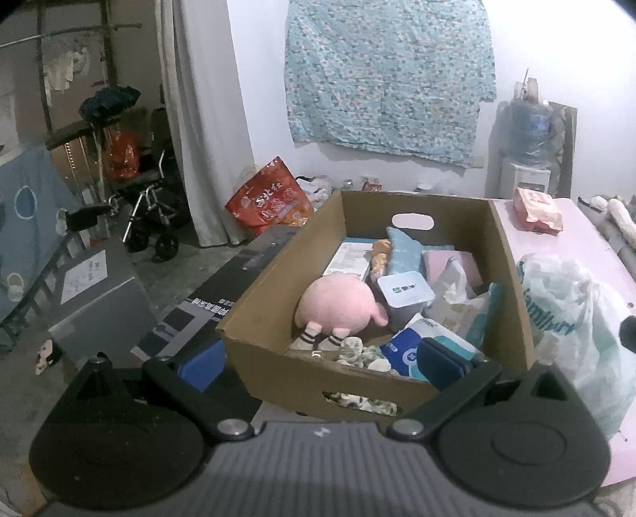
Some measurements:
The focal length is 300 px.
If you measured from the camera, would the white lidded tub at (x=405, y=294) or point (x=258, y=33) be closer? The white lidded tub at (x=405, y=294)
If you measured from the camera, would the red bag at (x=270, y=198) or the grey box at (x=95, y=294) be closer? The grey box
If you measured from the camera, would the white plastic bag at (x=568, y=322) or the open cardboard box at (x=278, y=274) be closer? The white plastic bag
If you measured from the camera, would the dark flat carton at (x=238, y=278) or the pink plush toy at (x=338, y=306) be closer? The pink plush toy
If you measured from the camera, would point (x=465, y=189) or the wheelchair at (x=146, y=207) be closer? The wheelchair at (x=146, y=207)
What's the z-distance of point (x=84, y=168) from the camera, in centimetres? 168.1 centimetres
